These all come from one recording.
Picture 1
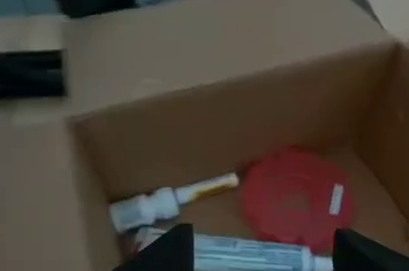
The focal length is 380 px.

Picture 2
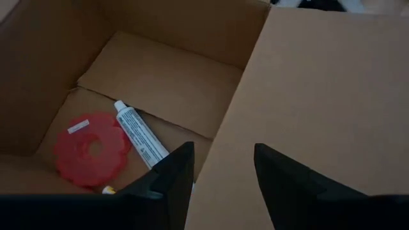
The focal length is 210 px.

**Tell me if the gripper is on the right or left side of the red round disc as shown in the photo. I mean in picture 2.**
Right.

